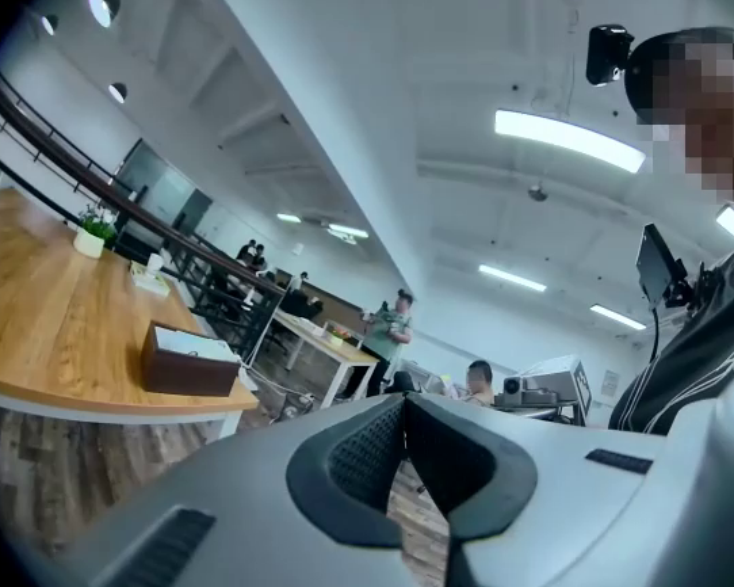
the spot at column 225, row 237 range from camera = 5.8 m
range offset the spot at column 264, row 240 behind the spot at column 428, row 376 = 2.2 m
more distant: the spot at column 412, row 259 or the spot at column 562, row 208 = the spot at column 412, row 259
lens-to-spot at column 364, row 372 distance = 2.6 m
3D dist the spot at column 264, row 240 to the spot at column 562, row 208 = 7.8 m
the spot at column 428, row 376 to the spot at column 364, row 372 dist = 2.5 m
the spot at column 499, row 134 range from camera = 1.9 m
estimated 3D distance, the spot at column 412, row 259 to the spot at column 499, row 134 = 2.7 m
